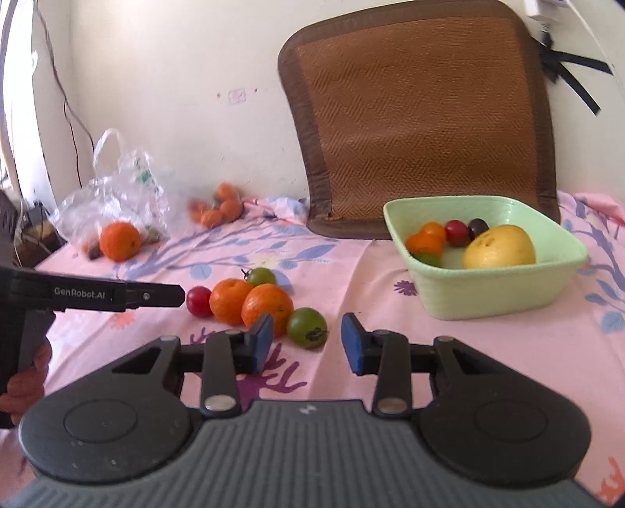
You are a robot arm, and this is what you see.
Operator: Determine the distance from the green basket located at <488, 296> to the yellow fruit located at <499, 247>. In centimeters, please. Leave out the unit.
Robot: 3.8
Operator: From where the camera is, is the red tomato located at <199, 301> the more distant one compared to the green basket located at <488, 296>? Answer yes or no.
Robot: Yes
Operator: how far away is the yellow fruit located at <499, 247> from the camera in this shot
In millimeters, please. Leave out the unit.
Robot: 181
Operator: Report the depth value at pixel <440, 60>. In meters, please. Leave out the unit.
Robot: 0.297
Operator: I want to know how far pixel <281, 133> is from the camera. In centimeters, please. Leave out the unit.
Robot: 45.1
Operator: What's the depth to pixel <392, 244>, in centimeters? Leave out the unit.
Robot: 33.4
